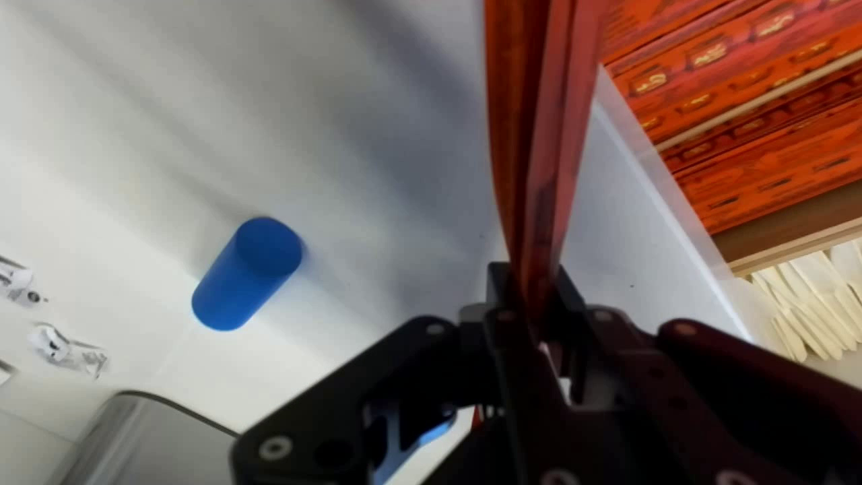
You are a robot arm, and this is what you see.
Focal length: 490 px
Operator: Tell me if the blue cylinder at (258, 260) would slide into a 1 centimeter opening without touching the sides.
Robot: no
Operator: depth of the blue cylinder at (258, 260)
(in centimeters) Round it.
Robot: Roughly 20 centimeters from the viewpoint.
